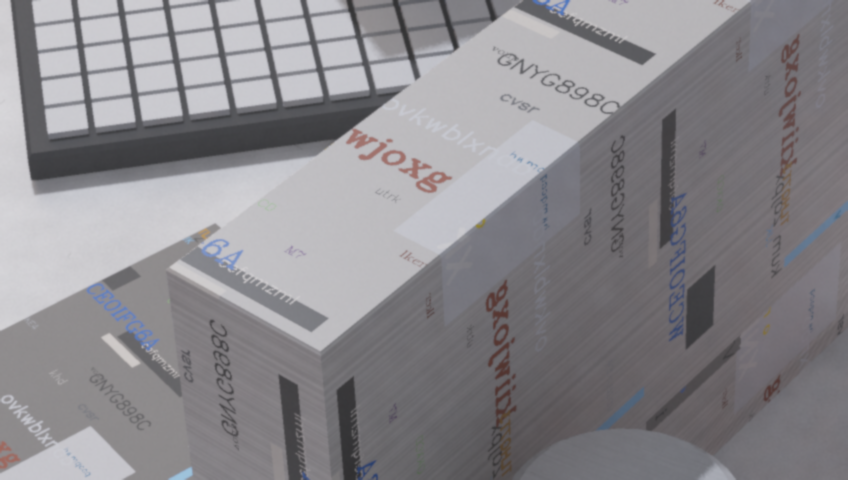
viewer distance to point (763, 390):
1033mm.
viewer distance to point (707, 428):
1009mm.
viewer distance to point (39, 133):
1157mm.
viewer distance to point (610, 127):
866mm.
